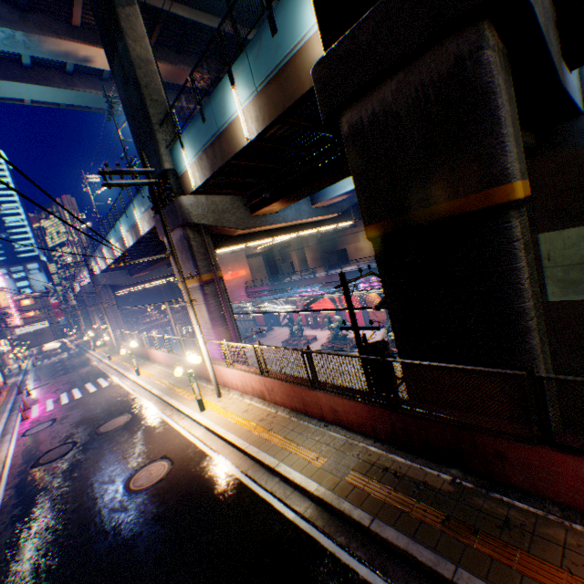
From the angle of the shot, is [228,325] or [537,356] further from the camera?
[228,325]

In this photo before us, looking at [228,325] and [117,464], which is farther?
[228,325]

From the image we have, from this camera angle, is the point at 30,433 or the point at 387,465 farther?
the point at 30,433

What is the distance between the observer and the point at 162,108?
15.5m

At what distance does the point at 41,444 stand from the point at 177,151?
49.2ft

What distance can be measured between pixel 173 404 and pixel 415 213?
1205 cm

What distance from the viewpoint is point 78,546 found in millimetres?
6691

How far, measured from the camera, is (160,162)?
1535 centimetres

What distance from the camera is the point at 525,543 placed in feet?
13.9

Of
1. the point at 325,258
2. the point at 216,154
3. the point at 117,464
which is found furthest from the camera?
the point at 325,258

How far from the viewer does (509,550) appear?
4188 mm

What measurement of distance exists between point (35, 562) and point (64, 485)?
302 cm

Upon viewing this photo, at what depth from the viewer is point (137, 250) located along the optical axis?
29.2 m

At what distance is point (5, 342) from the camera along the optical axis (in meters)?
43.8

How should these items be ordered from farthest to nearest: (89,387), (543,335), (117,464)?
1. (89,387)
2. (117,464)
3. (543,335)

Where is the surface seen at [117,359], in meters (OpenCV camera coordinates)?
(-15.54, 6.05, 25.97)

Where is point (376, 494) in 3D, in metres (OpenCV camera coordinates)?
(1.64, 3.93, 5.67)

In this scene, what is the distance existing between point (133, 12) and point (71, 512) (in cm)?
2149

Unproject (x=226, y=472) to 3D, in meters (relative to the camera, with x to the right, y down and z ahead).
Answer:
(-1.74, 4.82, 7.80)

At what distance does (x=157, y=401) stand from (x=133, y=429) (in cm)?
233

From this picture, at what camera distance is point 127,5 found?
579 inches

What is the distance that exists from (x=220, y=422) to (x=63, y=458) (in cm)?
647

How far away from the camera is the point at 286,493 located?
6.55 meters
